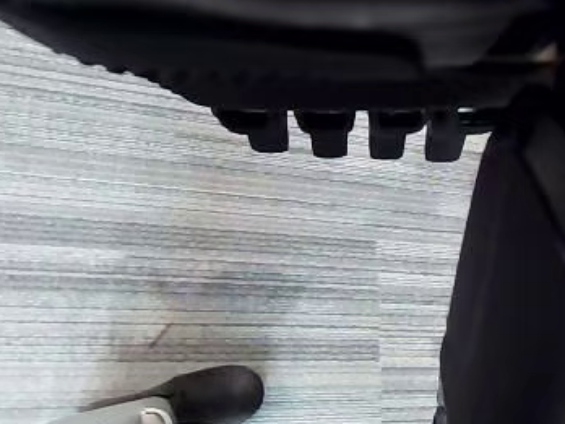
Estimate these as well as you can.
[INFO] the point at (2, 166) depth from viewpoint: 21.9 in
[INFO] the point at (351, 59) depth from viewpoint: 2.3 in
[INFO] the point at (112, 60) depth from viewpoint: 2.7 in
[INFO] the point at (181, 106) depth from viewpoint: 23.5 in
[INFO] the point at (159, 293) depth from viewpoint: 21.9 in
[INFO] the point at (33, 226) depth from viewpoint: 21.6 in
